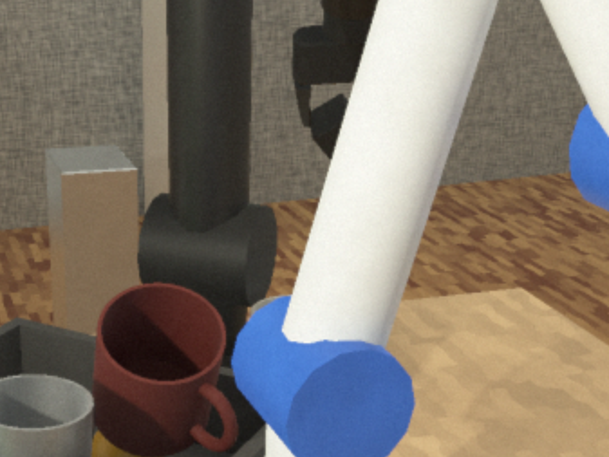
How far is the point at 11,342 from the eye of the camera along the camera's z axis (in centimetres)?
96.4

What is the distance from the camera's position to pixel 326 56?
1.374 m

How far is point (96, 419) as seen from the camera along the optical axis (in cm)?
81.0

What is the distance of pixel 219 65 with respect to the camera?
0.930 meters

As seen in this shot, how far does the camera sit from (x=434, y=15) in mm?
588

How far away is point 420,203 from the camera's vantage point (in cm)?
61.8

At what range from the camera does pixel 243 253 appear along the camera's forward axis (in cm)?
96.4

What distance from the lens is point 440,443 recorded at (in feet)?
3.131
